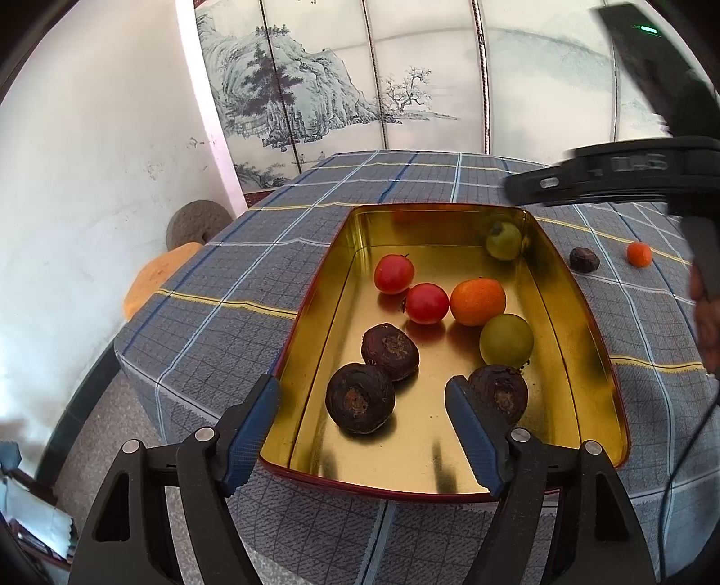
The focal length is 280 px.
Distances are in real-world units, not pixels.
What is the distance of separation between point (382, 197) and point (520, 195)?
0.28 meters

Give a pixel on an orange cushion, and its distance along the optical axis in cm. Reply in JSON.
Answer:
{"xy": [155, 277], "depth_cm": 68.4}

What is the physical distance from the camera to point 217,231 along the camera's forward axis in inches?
57.07

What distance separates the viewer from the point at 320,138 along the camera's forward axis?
118.0cm

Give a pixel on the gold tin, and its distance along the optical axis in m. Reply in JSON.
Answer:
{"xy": [315, 311], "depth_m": 0.181}

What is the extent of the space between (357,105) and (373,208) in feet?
3.61

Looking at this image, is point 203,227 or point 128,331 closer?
point 128,331

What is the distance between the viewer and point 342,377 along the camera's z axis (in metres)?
0.15

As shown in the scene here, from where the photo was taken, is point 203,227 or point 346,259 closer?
point 346,259

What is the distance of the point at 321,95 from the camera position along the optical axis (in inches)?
39.85

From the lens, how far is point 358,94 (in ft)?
3.17

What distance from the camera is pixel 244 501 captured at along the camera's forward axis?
12.2cm

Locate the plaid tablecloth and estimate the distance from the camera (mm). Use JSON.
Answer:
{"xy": [450, 180], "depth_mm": 422}

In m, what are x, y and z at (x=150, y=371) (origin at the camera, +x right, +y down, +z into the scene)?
(-0.201, 0.064, 0.203)

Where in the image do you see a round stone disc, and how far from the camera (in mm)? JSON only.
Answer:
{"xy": [196, 223], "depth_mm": 1320}

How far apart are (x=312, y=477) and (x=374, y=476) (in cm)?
5.4

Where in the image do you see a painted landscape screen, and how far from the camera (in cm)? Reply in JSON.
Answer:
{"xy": [315, 90], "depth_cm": 99.8}

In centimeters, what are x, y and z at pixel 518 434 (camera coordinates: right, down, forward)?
(4.8, 4.0, 6.8)

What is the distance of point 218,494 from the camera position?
4.9 centimetres

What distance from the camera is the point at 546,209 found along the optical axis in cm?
32.0

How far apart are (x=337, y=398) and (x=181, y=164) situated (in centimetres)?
169.9

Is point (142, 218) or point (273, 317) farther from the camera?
point (142, 218)
